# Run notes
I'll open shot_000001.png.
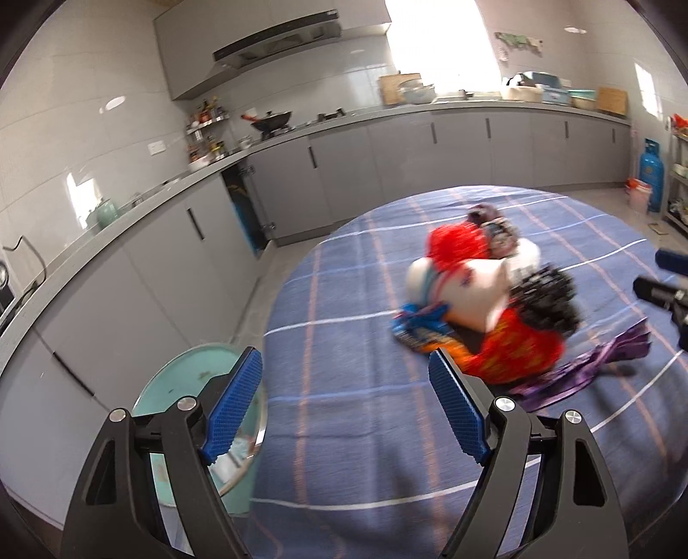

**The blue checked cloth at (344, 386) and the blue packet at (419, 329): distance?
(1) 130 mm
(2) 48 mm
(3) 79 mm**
(3) 79 mm

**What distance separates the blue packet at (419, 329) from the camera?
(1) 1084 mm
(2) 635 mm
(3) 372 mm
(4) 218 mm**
(4) 218 mm

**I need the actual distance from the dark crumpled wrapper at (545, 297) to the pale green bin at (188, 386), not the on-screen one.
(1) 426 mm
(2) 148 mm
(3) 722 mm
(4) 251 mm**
(1) 426 mm

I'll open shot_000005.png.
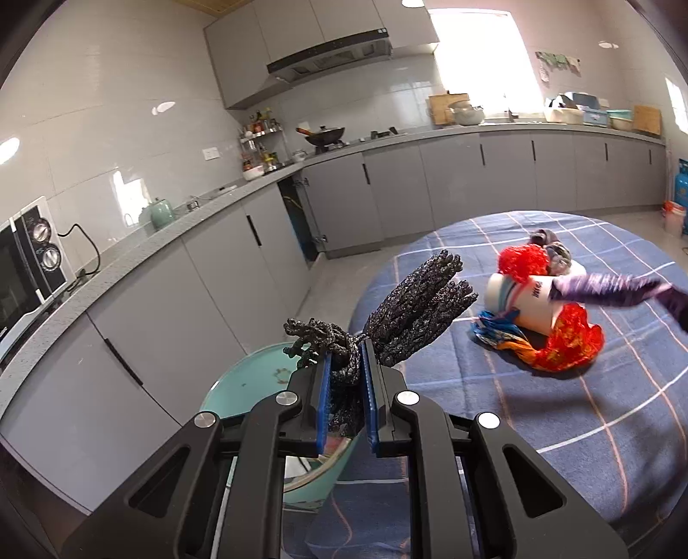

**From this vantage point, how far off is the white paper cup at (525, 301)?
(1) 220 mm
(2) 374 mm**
(1) 220 mm

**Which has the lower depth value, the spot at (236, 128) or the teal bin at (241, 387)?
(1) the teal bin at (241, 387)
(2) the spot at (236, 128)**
(1) the teal bin at (241, 387)

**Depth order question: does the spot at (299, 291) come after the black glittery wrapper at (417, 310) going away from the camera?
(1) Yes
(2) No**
(1) Yes

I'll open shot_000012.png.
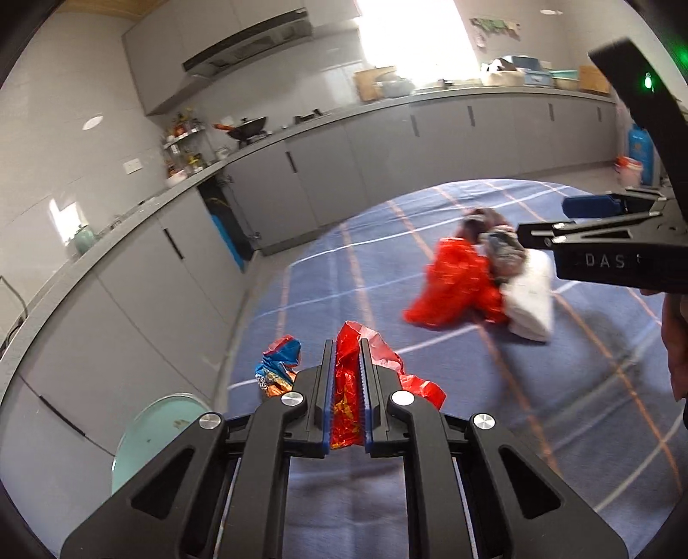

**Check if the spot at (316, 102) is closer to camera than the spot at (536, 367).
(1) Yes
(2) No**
(2) No

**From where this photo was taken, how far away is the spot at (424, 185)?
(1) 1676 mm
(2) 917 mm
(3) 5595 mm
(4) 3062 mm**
(1) 1676 mm

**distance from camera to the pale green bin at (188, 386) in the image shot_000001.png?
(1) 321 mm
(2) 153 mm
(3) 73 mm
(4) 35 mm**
(1) 321 mm

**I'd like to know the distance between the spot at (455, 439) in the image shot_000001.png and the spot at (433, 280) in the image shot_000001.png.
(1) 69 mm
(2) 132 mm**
(2) 132 mm

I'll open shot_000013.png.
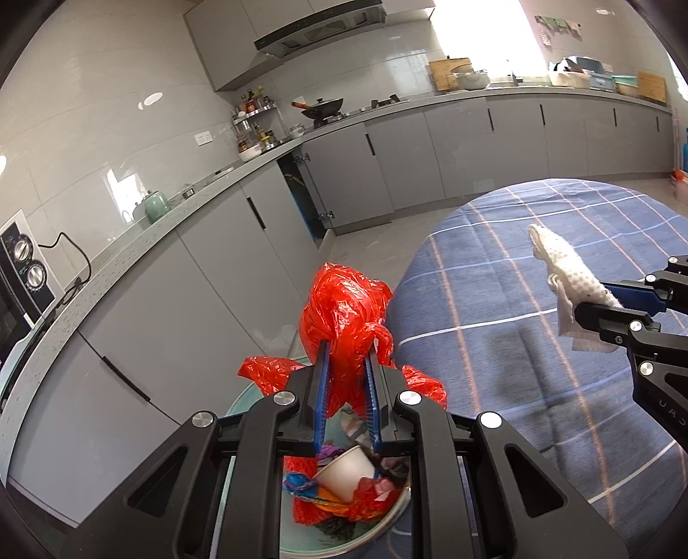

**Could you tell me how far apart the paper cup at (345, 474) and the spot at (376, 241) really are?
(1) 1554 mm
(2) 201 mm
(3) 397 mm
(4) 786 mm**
(1) 1554 mm

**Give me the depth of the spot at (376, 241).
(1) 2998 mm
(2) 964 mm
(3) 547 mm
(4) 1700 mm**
(4) 1700 mm

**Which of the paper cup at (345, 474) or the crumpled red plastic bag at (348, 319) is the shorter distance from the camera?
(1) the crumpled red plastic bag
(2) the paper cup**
(1) the crumpled red plastic bag

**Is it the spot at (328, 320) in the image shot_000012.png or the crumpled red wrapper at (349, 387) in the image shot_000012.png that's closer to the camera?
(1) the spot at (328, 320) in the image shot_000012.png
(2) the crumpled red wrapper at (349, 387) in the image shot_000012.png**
(2) the crumpled red wrapper at (349, 387) in the image shot_000012.png

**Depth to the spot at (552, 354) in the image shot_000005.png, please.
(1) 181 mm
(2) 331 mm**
(1) 181 mm

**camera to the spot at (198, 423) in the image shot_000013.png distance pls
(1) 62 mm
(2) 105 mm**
(1) 62 mm

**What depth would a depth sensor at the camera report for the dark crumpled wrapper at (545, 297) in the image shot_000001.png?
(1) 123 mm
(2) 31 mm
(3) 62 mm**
(1) 123 mm

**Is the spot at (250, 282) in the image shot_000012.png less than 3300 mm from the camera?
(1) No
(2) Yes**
(2) Yes

